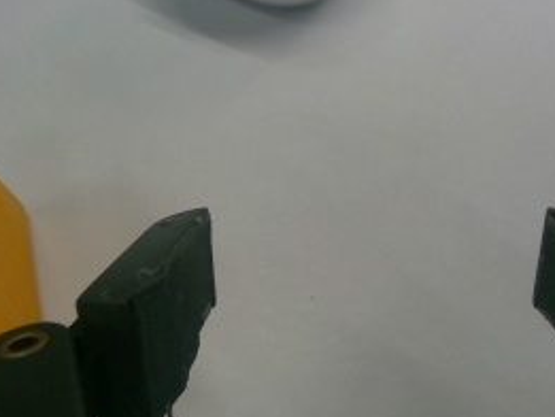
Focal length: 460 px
Operator: what depth is pixel (343, 230) at
Robot: 0.180 m
Operator: Straight-line distance, pixel (343, 230) to pixel (77, 109)?
Robot: 0.147 m
Operator: Who is nearer to the camera, pixel (77, 109) or pixel (147, 249)?
Robot: pixel (147, 249)
Operator: Tell me the distance from the camera to pixel (534, 132).
Robot: 0.194 m
Operator: Is pixel (479, 213) or is pixel (496, 324) the farther one from the camera?
Robot: pixel (479, 213)
Operator: Is pixel (498, 371) in excess of 0.18 m from the lens?
Robot: no
Operator: Estimate the distance that separates pixel (147, 249) and pixel (534, 132).
Robot: 0.181 m
